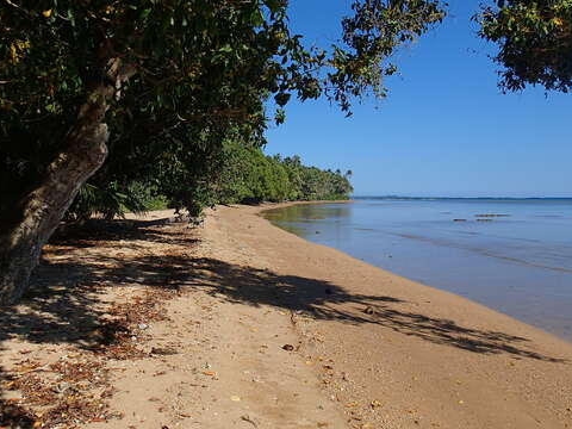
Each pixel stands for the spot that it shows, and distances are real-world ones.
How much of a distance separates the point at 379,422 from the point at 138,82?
20.8ft

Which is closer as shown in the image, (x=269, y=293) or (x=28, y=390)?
(x=28, y=390)

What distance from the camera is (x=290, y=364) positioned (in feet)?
18.4

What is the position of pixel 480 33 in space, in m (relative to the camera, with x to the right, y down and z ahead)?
(3.12, -2.91, 7.73)

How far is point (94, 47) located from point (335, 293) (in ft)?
23.3

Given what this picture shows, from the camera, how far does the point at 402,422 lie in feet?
14.8

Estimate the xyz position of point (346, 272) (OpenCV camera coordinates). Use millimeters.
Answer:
(1811, 1756, 14328)

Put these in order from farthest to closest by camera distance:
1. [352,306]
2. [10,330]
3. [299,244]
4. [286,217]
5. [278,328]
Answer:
1. [286,217]
2. [299,244]
3. [352,306]
4. [278,328]
5. [10,330]

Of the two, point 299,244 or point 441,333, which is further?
point 299,244

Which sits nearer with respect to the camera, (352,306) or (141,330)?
(141,330)

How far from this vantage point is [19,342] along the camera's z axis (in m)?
4.87

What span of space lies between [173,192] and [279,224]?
23.6 metres

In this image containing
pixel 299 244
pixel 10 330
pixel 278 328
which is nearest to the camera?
pixel 10 330

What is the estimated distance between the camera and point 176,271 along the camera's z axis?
10388 mm

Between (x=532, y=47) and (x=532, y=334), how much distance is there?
5074 millimetres

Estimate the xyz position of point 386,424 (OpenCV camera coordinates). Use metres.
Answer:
(0.93, 1.96, 4.42)

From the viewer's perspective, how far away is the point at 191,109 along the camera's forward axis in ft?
30.4

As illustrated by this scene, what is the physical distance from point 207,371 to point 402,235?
30740 mm

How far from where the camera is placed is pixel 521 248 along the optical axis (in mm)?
26870

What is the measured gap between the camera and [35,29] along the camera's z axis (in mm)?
5619

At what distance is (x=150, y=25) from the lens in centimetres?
427

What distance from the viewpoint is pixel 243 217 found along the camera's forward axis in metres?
45.8

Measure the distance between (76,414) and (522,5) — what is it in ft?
26.4
